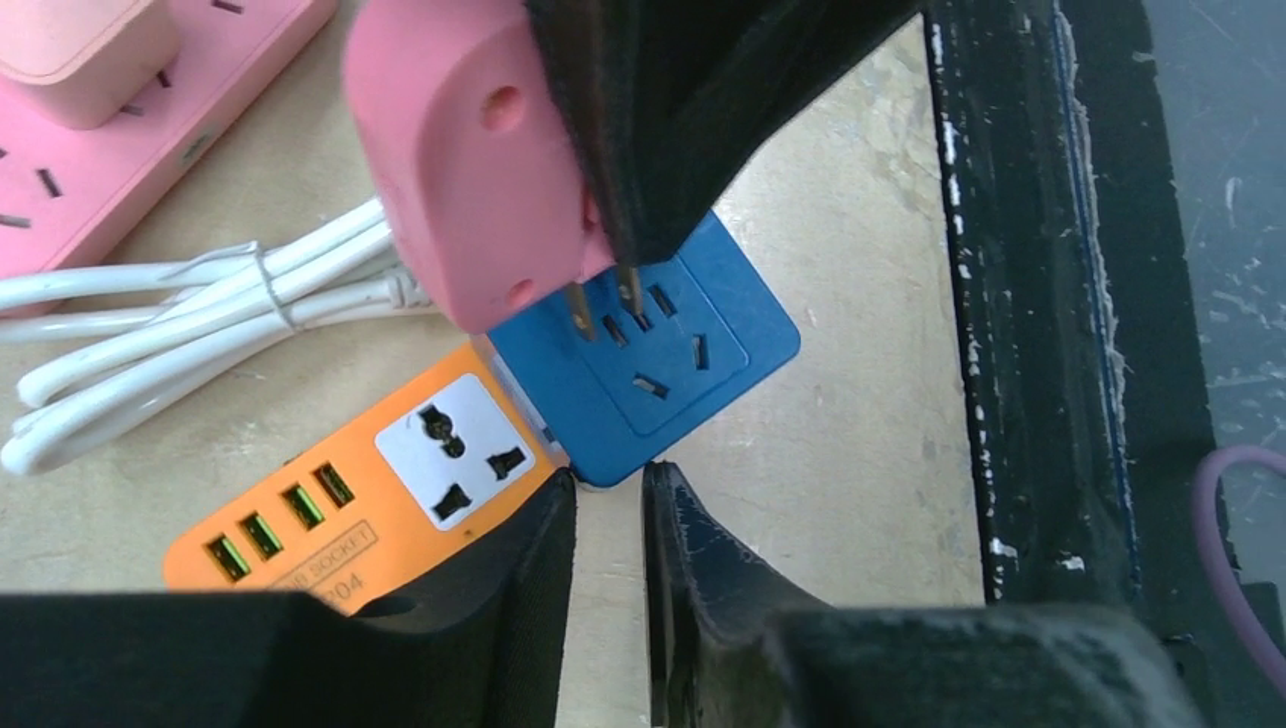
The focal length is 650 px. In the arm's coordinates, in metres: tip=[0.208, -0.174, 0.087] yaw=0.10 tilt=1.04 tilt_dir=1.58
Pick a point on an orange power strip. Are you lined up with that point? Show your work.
Orange power strip: pixel (426, 470)
Going straight down, the gripper lands at: (618, 476)
Error right in the image ~ -0.049 m
Error up in the image ~ 0.002 m
Image right, in the arm's axes = (cos(yaw), sin(yaw)) = (cos(0.10), sin(0.10)) = (0.995, 0.100)
Image up, in the arm's axes = (-sin(yaw), cos(yaw)) = (-0.100, 0.995)
Move = error right * image right + error up * image up = -0.049 * (0.995, 0.100) + 0.002 * (-0.100, 0.995) = (-0.049, -0.003) m
Goal = tip + move = (0.208, -0.174) + (-0.049, -0.003) = (0.159, -0.177) m
Distance to move = sqrt((-0.049)**2 + (-0.003)**2) = 0.049 m
Lined up (within 0.02 m)? 0.049 >= 0.02, so no
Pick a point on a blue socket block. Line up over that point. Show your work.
Blue socket block: pixel (627, 387)
Going straight down, the gripper lands at: (618, 476)
Error right in the image ~ 0.000 m
Error up in the image ~ 0.018 m
Image right, in the arm's axes = (cos(yaw), sin(yaw)) = (cos(0.10), sin(0.10)) = (0.995, 0.100)
Image up, in the arm's axes = (-sin(yaw), cos(yaw)) = (-0.100, 0.995)
Move = error right * image right + error up * image up = 0.000 * (0.995, 0.100) + 0.018 * (-0.100, 0.995) = (-0.002, 0.018) m
Goal = tip + move = (0.208, -0.174) + (-0.002, 0.018) = (0.206, -0.156) m
Distance to move = sqrt((-0.002)**2 + 0.018**2) = 0.018 m
Lined up before moving (within 0.02 m)? 0.018 < 0.02, so yes
